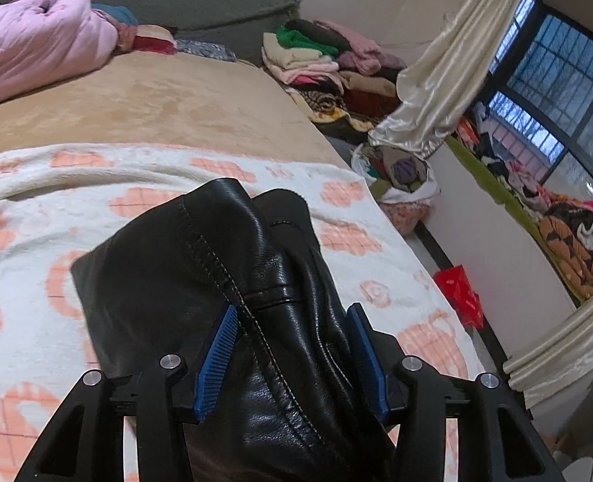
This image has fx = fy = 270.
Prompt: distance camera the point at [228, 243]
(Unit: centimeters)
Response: 11.2 centimeters

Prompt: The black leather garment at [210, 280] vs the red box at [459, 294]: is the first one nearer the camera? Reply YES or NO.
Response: YES

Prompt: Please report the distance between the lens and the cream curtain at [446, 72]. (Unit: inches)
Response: 50.9 inches

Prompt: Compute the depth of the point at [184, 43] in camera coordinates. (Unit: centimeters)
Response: 119.9 centimeters

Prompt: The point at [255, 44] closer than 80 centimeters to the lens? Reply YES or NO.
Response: NO

